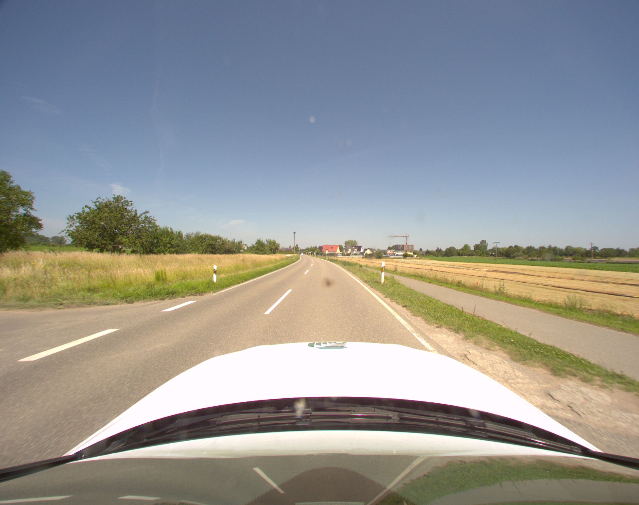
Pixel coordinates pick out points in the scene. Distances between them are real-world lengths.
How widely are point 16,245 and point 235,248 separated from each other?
35.4 metres

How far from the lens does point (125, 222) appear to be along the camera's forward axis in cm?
3088

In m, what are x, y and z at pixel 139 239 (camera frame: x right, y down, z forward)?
(-23.77, -1.48, 30.80)

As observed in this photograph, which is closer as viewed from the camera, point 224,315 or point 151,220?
point 224,315

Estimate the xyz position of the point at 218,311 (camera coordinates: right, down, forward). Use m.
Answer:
(-2.92, 1.63, 6.61)

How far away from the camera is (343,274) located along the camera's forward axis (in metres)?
16.6

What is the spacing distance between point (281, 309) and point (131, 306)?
5.18 m

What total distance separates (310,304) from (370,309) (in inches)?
71.0

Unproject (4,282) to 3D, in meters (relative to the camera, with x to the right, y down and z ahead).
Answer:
(-10.73, 1.04, 8.04)

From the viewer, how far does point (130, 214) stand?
30547 millimetres

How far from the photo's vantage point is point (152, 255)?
28883 millimetres

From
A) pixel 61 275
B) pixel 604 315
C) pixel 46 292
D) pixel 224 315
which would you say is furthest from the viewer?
pixel 61 275

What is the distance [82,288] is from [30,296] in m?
1.21

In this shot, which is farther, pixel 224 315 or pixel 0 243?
pixel 0 243

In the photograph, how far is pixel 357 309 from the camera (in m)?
6.44

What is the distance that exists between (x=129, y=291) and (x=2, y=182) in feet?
64.3

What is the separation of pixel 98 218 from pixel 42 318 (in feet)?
88.7

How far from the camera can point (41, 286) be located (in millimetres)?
8210

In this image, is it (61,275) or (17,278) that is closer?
(17,278)

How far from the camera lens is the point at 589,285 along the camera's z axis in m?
19.4

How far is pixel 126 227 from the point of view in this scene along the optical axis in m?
29.6

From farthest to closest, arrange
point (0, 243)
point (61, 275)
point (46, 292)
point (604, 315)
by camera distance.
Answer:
1. point (0, 243)
2. point (61, 275)
3. point (46, 292)
4. point (604, 315)

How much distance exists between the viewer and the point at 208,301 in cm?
810
